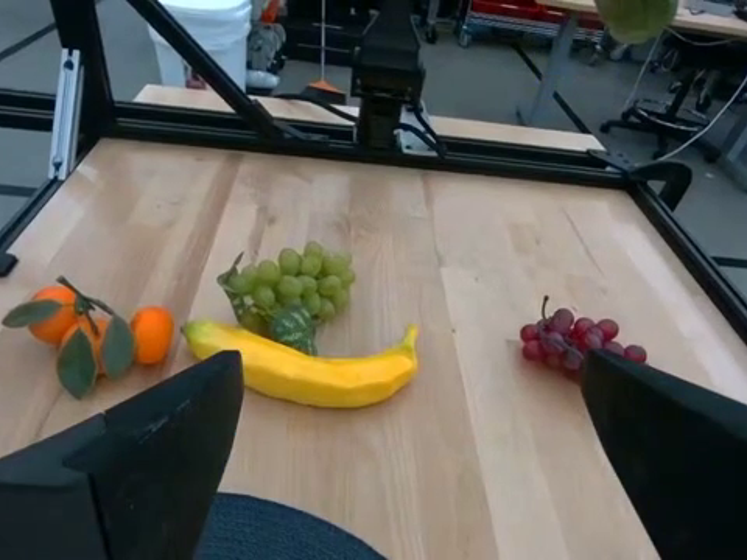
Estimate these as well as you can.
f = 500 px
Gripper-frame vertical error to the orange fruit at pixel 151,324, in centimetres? down 10.5 cm
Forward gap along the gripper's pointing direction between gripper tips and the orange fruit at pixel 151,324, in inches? 9.5 in
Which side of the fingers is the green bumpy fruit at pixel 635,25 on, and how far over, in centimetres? right 10.3 cm
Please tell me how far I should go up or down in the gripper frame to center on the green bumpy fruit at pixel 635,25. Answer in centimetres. up 8.3 cm
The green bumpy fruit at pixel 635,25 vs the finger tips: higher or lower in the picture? higher
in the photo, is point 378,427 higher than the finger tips no
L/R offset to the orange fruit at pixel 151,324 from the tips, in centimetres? left 16.9 cm
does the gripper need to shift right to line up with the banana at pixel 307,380 no
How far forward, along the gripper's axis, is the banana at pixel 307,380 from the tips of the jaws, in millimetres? 221 mm
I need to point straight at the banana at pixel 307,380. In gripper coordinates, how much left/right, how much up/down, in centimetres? left 5.2 cm, then down 13.9 cm
